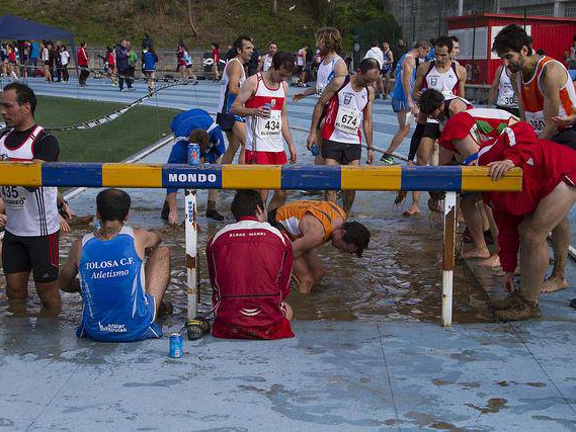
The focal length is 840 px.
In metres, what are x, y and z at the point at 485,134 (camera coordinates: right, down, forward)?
(1.59, -0.66, 6.77)

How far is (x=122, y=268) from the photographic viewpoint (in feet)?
16.4

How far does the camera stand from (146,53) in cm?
3356

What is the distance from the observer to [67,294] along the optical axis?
649 cm

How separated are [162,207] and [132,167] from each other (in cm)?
478

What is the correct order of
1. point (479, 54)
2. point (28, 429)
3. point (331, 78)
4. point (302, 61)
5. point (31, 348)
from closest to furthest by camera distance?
point (28, 429) → point (31, 348) → point (331, 78) → point (479, 54) → point (302, 61)

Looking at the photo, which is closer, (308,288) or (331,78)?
(308,288)

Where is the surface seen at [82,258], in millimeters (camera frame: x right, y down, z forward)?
(-1231, 255, 5040)

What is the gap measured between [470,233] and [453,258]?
260 cm

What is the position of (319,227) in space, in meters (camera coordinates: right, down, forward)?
(0.24, 0.08, 6.29)

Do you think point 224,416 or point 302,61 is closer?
point 224,416

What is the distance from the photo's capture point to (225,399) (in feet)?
14.0

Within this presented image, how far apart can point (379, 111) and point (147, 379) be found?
756 inches

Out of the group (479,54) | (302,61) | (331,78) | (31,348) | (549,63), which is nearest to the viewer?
(31,348)

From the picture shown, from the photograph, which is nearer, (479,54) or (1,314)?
(1,314)

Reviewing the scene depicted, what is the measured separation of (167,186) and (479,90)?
22402 mm

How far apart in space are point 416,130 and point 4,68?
33808 mm

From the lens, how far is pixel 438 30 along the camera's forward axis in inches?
1458

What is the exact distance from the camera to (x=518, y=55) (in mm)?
5983

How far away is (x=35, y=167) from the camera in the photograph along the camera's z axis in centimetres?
538

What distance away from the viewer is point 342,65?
1012 centimetres

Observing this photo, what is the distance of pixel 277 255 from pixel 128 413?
146 cm

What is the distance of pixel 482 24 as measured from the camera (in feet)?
92.9
